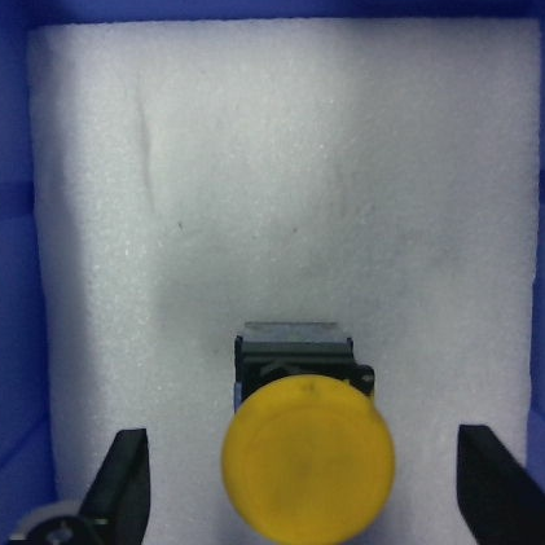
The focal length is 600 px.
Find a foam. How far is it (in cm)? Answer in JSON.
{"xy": [240, 170], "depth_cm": 20.4}
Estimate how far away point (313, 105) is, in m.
0.202
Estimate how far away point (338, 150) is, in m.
0.203
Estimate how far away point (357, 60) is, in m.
0.201
